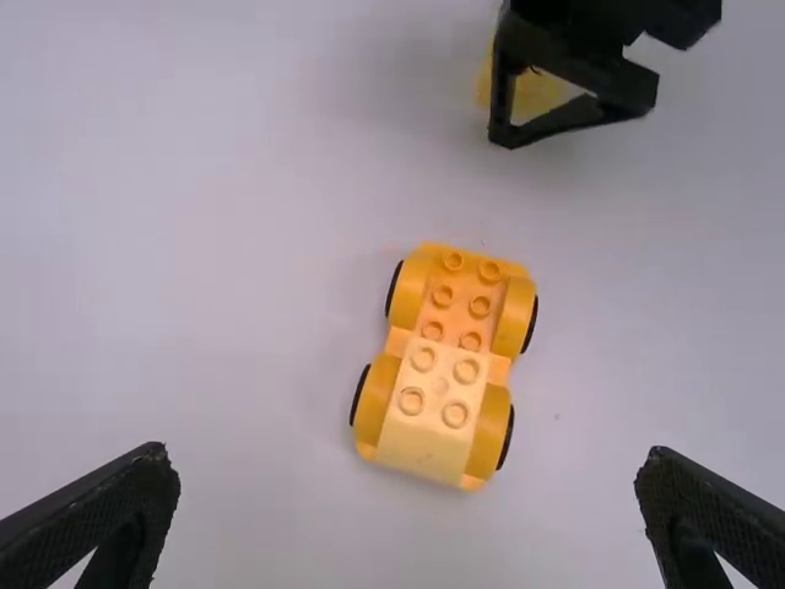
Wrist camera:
The paler yellow block seen at <432, 416> has a depth from the camera of 6.6 inches.
Measured sideways from the fingers, the position of the paler yellow block seen at <432, 416> is 0.4 inches to the right.
